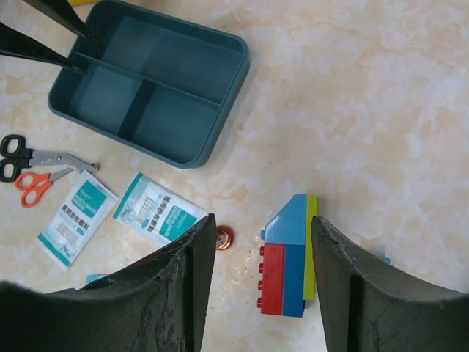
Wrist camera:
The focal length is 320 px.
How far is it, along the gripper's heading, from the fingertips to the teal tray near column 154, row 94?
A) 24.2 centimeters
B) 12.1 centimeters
A

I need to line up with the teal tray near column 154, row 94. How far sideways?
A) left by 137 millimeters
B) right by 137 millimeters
A

